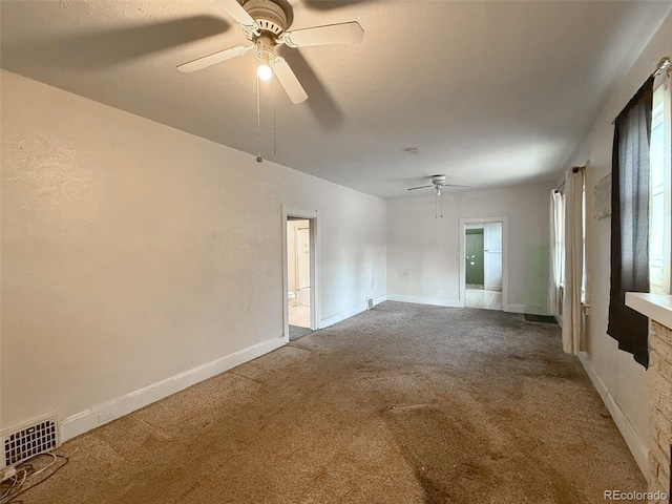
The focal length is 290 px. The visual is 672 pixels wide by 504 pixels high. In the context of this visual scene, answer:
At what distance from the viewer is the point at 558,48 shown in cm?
162

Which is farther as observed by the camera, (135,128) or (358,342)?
(358,342)

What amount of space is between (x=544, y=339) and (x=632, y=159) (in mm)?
3108

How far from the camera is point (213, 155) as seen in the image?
119 inches

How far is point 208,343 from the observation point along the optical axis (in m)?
2.97

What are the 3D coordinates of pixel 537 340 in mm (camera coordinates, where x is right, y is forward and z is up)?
(2743, 3955, -1210)

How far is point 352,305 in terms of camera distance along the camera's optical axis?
5.59 meters

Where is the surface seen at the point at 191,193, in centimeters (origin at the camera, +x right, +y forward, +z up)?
(-141, 282, 57)

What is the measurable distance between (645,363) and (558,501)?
85 cm

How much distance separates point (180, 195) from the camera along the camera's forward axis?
2.73 m

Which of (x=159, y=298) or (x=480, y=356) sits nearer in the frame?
(x=159, y=298)

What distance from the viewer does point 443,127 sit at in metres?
2.71

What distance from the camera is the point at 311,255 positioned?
4637 mm

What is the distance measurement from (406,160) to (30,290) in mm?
3702

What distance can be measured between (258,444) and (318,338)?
224 cm

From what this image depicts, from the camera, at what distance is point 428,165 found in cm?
395

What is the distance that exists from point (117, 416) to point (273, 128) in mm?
2731

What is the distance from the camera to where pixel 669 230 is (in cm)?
141

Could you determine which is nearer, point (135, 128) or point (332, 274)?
point (135, 128)

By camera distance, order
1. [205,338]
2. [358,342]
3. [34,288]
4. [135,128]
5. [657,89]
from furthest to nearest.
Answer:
[358,342] → [205,338] → [135,128] → [34,288] → [657,89]

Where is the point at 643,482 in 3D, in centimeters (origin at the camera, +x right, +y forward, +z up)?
(168, 158, -126)

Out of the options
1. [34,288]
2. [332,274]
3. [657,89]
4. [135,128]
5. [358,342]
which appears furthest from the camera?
[332,274]

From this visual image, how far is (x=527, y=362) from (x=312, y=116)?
342 centimetres
